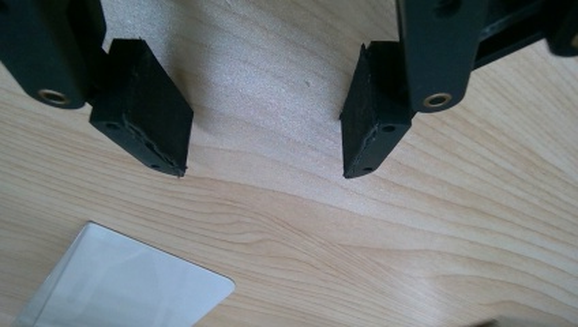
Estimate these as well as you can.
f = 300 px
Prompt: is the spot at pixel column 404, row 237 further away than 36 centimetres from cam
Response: nope

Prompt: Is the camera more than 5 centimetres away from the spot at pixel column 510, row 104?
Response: yep

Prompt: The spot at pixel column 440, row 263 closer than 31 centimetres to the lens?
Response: yep

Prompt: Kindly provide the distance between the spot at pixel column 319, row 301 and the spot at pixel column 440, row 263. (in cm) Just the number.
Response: 7.4

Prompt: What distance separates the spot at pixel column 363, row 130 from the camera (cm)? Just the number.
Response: 7.2

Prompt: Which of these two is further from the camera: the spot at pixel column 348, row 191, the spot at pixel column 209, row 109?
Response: spot at pixel column 348, row 191

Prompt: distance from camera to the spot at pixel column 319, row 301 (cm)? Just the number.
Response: 18.1

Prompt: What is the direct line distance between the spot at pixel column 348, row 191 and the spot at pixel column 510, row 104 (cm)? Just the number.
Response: 6.7

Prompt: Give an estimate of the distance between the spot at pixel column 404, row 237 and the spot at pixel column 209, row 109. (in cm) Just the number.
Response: 10.9

